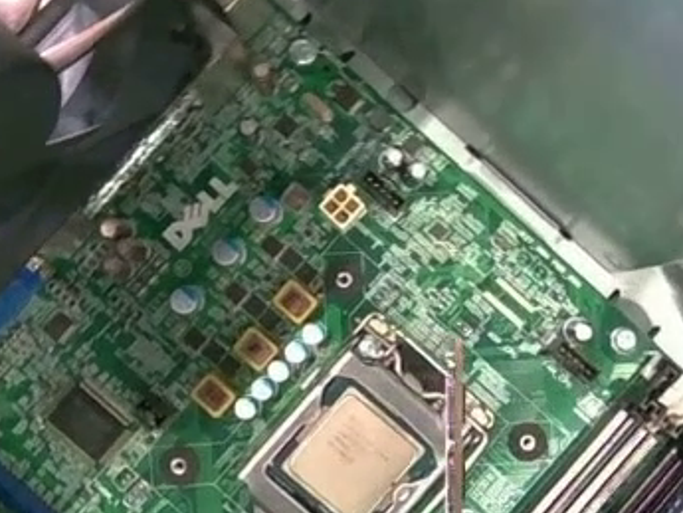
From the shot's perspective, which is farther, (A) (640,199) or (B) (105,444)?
(B) (105,444)

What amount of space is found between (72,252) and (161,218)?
28mm

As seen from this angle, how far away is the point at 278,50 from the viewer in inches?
9.74

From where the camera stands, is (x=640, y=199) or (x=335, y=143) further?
(x=335, y=143)

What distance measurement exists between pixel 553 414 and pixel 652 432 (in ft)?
0.099

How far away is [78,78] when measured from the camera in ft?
0.615

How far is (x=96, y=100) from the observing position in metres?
0.188

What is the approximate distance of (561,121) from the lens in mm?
178

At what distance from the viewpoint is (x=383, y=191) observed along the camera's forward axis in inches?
9.23

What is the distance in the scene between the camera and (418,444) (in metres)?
0.230

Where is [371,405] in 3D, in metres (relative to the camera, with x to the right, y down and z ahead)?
(0.009, 0.044, 0.232)

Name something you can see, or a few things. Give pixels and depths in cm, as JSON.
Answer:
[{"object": "power supply box", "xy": [668, 10], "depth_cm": 11.3}, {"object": "processor chip", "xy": [353, 462], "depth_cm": 22.9}]

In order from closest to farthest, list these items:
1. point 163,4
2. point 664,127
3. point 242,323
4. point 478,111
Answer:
point 664,127 → point 163,4 → point 478,111 → point 242,323

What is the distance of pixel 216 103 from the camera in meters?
0.246

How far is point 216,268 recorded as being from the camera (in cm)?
24.2

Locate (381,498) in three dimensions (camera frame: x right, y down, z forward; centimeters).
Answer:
(1.2, 7.2, 22.8)

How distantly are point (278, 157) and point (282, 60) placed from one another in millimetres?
30

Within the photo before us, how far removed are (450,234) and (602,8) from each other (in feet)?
0.389
